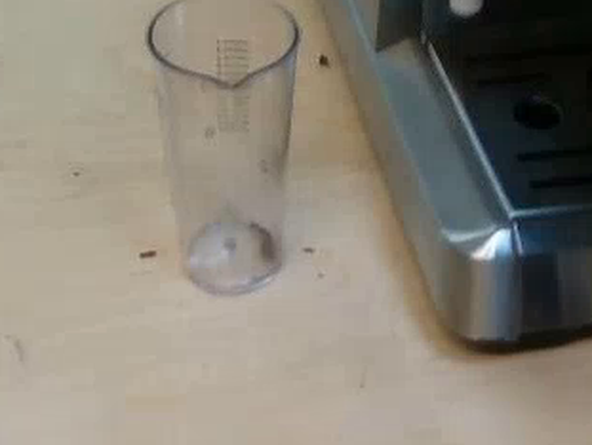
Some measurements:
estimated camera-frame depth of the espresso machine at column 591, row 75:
465 mm
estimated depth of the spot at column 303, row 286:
455 mm
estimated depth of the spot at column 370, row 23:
487 mm
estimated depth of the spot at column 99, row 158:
506 mm
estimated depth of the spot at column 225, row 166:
400 mm
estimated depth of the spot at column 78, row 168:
501 mm
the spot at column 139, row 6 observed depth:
590 mm
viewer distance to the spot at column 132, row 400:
415 mm
